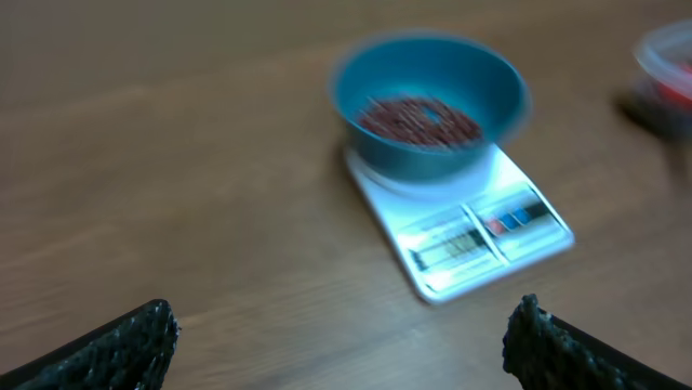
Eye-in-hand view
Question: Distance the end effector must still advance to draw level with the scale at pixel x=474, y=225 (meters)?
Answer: 0.201 m

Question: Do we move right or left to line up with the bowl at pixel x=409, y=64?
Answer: Right

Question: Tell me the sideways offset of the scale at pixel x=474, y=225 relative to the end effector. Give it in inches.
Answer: Right: 4.5 in

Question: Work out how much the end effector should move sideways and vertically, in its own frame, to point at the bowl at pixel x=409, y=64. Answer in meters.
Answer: Right: 0.066 m and up: 0.034 m

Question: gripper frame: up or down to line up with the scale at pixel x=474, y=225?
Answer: Down

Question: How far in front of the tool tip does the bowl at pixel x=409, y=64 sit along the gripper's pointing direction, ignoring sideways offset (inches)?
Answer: 12.8 in

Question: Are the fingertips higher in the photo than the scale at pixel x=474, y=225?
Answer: No

